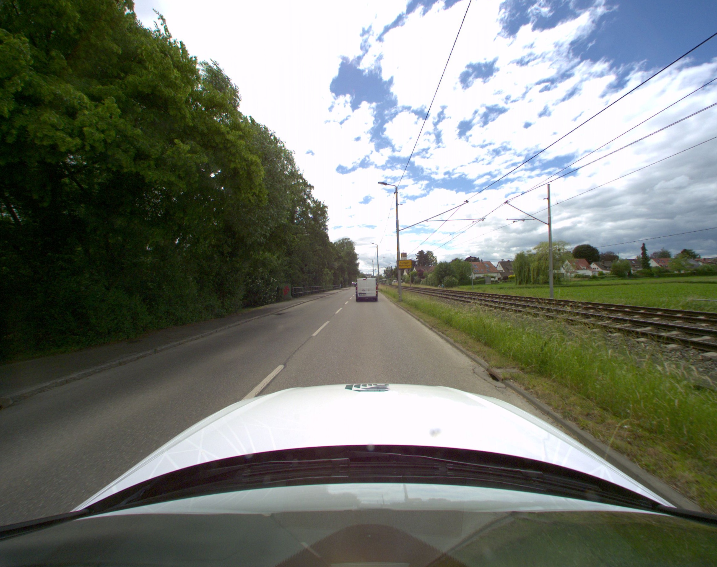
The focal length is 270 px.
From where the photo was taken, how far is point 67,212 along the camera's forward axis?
7550 mm

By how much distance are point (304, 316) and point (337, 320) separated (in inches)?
103

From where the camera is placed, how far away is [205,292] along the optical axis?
13.5 metres

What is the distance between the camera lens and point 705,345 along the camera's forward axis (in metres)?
5.53

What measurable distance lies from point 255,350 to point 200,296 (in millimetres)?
8670

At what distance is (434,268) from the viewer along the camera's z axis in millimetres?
73903

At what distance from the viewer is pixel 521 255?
3130 inches

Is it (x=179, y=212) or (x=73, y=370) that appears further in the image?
(x=179, y=212)

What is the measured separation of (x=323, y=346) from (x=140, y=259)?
774cm

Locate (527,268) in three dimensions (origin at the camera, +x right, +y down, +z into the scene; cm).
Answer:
(4787, -385, 7808)

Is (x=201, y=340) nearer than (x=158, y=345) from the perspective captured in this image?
No

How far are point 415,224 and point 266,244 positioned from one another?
34.8 ft

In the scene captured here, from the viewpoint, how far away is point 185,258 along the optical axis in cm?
1103

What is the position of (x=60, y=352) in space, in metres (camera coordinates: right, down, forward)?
(-8.17, 1.86, 7.25)

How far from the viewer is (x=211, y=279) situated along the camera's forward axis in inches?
551

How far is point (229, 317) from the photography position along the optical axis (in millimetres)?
13880

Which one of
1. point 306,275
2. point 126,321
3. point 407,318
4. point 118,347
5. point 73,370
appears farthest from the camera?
point 306,275

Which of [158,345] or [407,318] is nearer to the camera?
[158,345]

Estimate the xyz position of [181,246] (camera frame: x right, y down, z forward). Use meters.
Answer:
(-7.07, -1.37, 10.42)

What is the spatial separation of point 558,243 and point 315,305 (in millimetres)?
78083

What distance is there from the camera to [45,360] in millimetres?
6180

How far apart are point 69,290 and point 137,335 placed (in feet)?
6.92

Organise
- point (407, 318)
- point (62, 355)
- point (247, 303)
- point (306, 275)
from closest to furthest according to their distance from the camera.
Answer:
point (62, 355)
point (407, 318)
point (247, 303)
point (306, 275)
